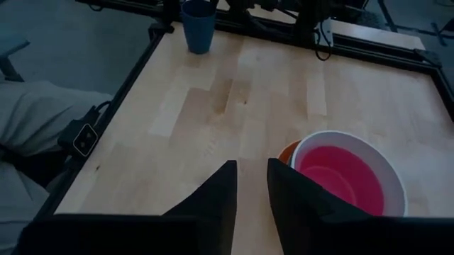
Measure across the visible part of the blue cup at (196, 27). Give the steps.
Physical size ≈ 6.8 cm
Opposite edges: (184, 27), (213, 27)
Size in pixels = 213 − 184 = 29 px
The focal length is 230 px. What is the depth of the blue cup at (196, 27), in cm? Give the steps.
Depth = focal length × physical size ÷ size in pixels = 230 × 6.8 ÷ 29 = 53.9 cm
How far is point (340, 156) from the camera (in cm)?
34.7
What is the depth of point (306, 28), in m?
0.610
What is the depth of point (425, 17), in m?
2.780
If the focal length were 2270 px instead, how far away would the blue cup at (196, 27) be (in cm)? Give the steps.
Depth = focal length × physical size ÷ size in pixels = 2270 × 6.8 ÷ 29 = 532.3 cm
